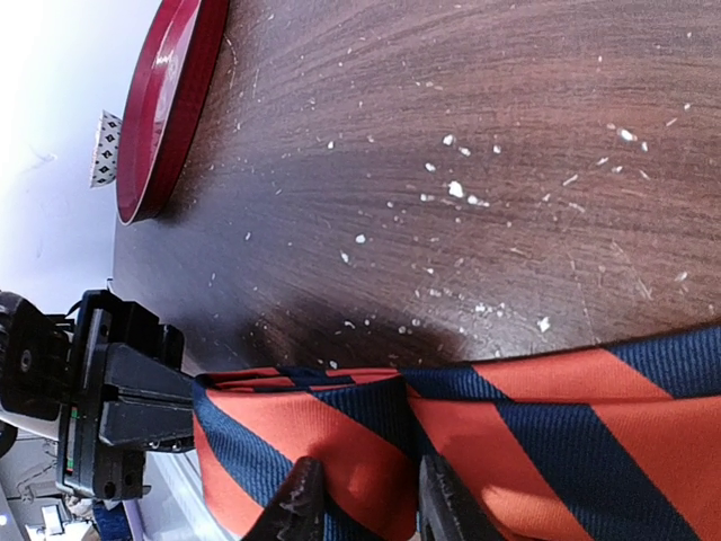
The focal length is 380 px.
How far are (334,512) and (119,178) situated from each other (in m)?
0.475

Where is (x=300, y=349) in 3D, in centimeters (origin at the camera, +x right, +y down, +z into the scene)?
(-2.7, 3.4, 15.6)

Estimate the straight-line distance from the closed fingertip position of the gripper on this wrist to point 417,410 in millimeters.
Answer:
21

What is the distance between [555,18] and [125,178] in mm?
487

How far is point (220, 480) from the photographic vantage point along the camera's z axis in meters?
0.101

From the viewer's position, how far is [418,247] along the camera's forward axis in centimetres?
11.4

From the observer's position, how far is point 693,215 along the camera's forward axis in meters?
0.061

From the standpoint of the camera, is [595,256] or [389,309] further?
[389,309]

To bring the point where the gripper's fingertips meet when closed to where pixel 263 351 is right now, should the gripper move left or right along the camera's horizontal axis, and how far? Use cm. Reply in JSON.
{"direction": "left", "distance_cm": 5.1}

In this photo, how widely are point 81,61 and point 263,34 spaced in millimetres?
550

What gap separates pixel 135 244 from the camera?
1.339 feet

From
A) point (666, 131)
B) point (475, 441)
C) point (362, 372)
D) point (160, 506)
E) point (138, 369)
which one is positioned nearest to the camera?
point (666, 131)

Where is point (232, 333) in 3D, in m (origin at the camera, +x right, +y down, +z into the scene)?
(-0.074, 0.036, 0.203)

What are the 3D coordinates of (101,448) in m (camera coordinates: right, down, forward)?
(-0.112, 0.076, 0.123)

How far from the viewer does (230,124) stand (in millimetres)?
215

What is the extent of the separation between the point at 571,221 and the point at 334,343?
93mm

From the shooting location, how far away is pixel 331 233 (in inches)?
5.62

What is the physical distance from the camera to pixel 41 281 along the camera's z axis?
508 mm

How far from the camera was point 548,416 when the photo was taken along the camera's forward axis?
0.076 meters

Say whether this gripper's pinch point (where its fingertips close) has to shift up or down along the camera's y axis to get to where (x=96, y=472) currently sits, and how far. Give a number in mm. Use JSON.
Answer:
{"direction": "down", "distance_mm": 31}

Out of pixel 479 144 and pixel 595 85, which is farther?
pixel 479 144

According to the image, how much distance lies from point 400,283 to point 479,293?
0.028 m

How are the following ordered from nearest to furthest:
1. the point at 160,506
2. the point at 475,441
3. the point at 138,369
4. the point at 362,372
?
the point at 475,441 < the point at 362,372 < the point at 138,369 < the point at 160,506

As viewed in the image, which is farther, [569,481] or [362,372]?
[362,372]

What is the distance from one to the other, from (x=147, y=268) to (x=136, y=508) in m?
0.513

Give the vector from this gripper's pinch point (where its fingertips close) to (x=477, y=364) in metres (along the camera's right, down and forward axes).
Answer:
(0.028, -0.029, 0.006)

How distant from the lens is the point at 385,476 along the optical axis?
3.48 inches
